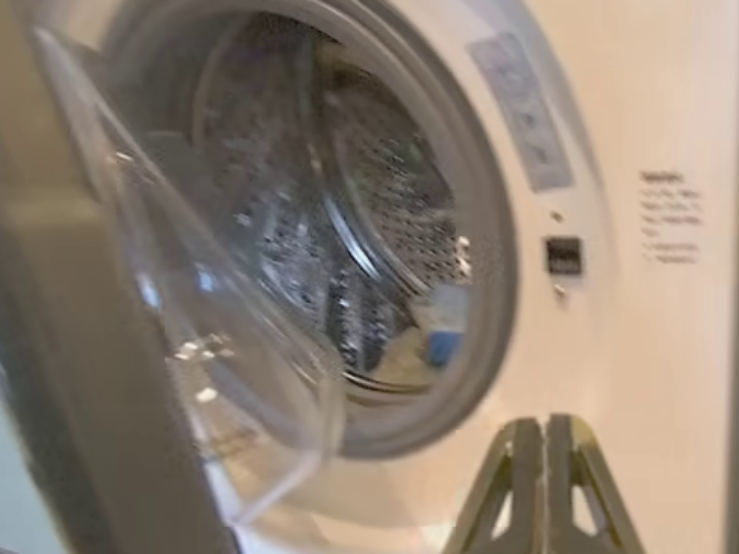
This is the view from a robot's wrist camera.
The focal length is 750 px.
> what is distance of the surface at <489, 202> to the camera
I'd say 41.7 centimetres.
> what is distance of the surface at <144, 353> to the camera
I'd say 22.8 centimetres.
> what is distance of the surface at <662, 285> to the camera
I'd say 36.0 centimetres.
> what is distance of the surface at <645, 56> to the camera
I'd say 32.4 centimetres.
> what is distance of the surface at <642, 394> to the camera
I'd say 39.2 centimetres.
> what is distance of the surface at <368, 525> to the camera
I'd say 58.7 centimetres.
